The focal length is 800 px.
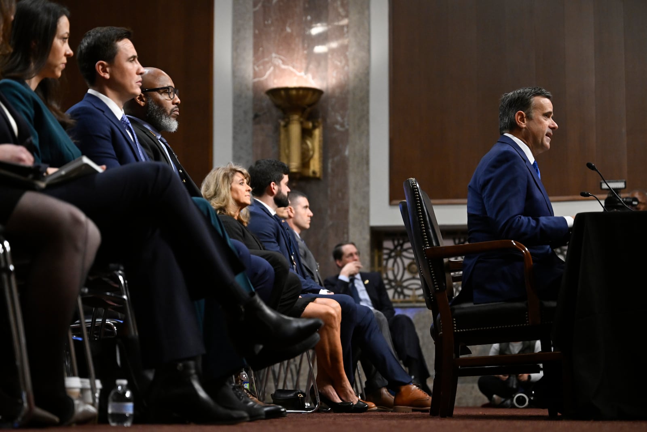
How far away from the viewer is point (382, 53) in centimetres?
687

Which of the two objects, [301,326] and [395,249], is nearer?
[301,326]

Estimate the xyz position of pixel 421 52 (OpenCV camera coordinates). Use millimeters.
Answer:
(840, -1403, 6824)

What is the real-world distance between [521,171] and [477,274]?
1.49 ft

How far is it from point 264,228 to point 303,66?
3.00 m

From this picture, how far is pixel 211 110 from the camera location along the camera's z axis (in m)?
6.93

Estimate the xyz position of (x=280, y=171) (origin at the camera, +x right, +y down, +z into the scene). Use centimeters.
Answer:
(-26, -27, 476)

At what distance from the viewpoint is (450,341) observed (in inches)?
114

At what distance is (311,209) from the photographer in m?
6.86

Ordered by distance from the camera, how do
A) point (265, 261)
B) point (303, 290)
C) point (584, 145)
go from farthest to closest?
point (584, 145), point (303, 290), point (265, 261)

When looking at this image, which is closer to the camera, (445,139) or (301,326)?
(301,326)

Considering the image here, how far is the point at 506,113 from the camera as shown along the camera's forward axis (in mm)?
3412

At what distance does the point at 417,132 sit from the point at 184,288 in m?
4.99

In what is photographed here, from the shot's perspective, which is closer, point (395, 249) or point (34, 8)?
point (34, 8)

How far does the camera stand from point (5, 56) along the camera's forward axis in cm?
227

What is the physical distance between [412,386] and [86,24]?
4604 millimetres

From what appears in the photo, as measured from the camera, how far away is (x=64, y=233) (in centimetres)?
179

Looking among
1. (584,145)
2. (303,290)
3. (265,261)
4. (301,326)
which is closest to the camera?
(301,326)

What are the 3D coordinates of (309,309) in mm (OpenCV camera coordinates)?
(-65, 445, 3812)

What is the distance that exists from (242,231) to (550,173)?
3.52 metres

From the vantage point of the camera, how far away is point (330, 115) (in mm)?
6938

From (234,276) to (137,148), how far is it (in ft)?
2.82

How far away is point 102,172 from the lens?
6.56ft
